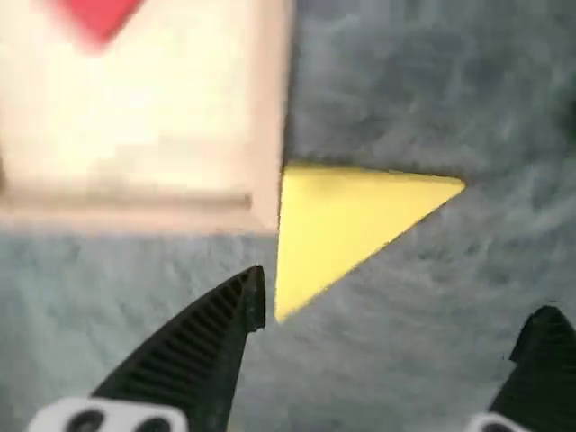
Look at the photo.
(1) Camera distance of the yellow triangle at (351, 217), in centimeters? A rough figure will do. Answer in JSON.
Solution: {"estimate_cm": 16}
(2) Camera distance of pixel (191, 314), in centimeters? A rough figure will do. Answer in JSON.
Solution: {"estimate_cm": 10}
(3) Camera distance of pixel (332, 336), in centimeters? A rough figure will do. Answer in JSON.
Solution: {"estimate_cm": 20}
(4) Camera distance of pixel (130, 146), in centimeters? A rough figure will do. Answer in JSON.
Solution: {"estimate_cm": 16}
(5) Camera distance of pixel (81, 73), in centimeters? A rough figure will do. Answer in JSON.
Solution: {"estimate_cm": 15}
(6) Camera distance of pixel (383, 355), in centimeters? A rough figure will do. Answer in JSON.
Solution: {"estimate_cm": 20}
